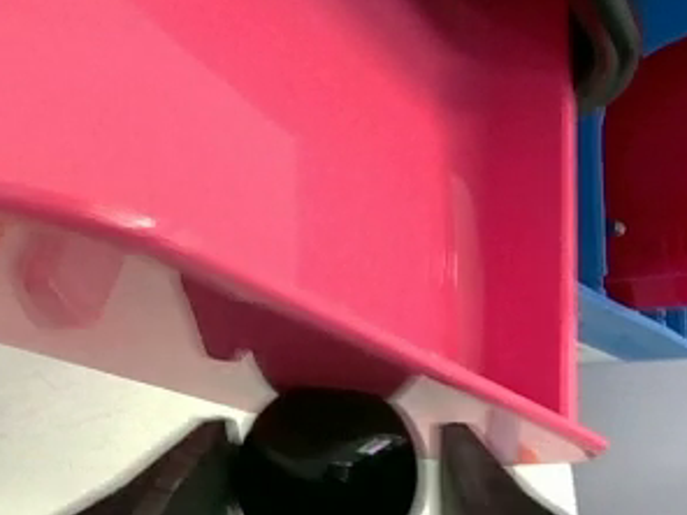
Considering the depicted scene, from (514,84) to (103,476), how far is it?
0.595 ft

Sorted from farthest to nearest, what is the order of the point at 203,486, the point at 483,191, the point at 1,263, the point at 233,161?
the point at 483,191 → the point at 233,161 → the point at 203,486 → the point at 1,263

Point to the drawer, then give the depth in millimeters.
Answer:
(219, 31), 175 millimeters

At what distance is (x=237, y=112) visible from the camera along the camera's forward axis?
178 millimetres

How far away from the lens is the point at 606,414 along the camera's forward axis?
739 mm

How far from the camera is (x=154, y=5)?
16.2cm

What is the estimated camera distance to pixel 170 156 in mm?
164

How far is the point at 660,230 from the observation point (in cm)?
39.9

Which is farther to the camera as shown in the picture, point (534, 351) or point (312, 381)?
point (534, 351)

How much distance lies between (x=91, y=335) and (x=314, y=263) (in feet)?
0.236

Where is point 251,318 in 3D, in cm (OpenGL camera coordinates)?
(-1.1, -0.8, -11.4)

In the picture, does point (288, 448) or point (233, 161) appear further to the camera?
point (233, 161)

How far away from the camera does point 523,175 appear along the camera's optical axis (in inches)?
8.99

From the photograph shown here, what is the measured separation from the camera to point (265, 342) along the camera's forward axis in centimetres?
12.4

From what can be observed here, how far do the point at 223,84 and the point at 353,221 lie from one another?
0.045m

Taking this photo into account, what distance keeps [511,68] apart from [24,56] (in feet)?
0.434

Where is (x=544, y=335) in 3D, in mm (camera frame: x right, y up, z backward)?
(47, -18, -212)

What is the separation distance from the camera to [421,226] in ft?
0.730
